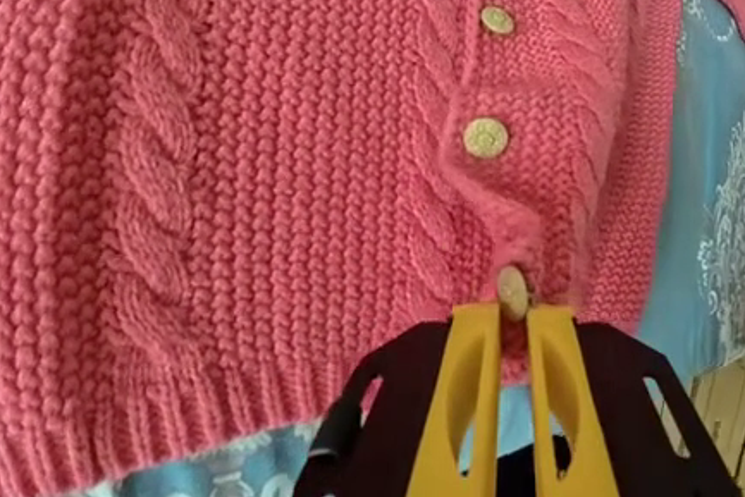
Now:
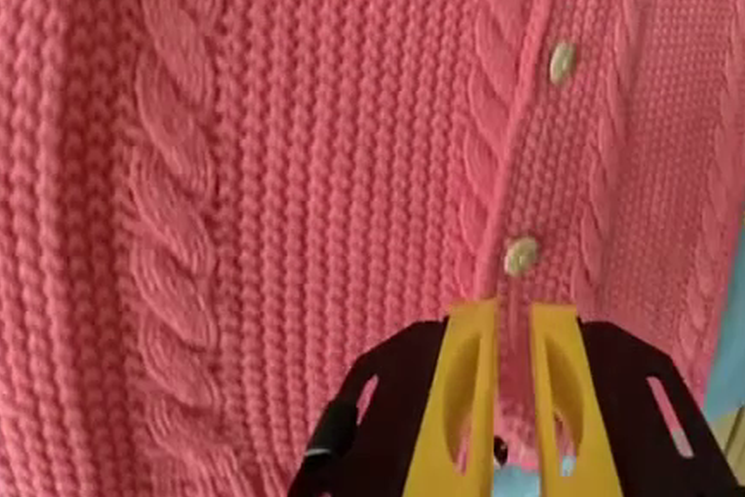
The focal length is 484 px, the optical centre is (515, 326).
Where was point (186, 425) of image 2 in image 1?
[154, 314]
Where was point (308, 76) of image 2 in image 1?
[285, 4]
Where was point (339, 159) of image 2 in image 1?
[309, 76]
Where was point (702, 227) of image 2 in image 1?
[630, 186]
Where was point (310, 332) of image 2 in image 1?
[278, 233]
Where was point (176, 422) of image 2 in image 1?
[144, 308]
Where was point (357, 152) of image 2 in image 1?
[324, 72]
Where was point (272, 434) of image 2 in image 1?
[238, 336]
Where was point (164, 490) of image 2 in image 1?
[125, 388]
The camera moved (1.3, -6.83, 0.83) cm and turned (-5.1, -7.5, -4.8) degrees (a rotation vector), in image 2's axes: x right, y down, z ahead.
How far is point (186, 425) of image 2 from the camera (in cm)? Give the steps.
Match in image 1: (154, 314)
Lens distortion: too large to triangulate
Estimated depth ≈ 15.9 cm
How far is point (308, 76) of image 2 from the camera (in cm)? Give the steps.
Match in image 1: (285, 4)
Lens distortion: too large to triangulate
Estimated depth ≈ 16.0 cm
